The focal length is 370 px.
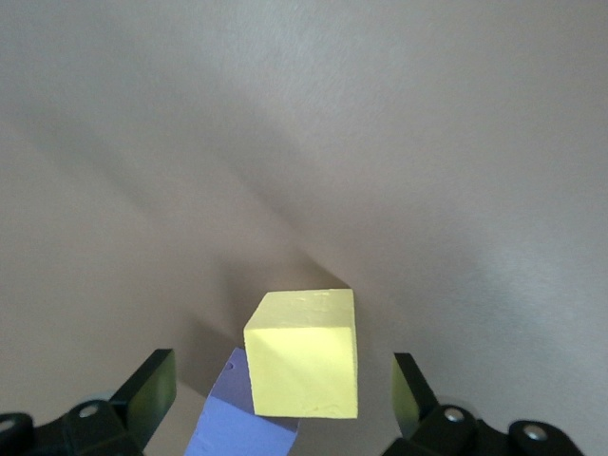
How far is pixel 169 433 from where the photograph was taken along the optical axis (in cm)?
30.9

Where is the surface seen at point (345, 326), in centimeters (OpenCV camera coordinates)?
(2.1, 5.3, 20.6)

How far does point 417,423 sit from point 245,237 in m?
0.174

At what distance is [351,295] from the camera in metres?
0.249

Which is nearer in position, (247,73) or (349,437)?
(247,73)

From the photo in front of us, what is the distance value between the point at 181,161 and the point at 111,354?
17.1cm

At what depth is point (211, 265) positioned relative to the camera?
268 mm

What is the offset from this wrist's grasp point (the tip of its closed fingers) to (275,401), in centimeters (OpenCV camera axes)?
(-0.8, 4.0, 5.6)

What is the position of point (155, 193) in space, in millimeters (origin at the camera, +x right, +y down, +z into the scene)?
(-107, -27, 259)

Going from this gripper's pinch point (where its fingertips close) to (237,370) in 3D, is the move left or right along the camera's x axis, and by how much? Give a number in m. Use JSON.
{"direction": "left", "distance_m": 0.038}

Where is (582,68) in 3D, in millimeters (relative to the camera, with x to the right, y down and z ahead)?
(161, -95, 214)

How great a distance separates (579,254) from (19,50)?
0.395 metres

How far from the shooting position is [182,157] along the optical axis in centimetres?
25.1

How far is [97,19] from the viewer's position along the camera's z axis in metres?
0.236

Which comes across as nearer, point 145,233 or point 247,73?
point 247,73

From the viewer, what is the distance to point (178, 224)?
0.863ft

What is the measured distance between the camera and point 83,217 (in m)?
0.270

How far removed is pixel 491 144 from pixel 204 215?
0.194 m

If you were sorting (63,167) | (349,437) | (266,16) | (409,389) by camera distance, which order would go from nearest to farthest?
(409,389), (266,16), (63,167), (349,437)

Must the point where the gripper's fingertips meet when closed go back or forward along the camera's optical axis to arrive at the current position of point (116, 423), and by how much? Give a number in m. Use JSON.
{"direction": "back", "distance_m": 0.066}

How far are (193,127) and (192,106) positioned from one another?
0.013 metres

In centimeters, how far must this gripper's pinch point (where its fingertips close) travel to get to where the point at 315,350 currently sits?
4.8

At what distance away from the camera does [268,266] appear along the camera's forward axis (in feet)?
0.864

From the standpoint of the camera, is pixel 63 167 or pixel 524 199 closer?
pixel 524 199

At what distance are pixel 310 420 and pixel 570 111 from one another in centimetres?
28.0

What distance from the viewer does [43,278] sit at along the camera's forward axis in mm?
286

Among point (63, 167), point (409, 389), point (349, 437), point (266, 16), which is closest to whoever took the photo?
point (409, 389)
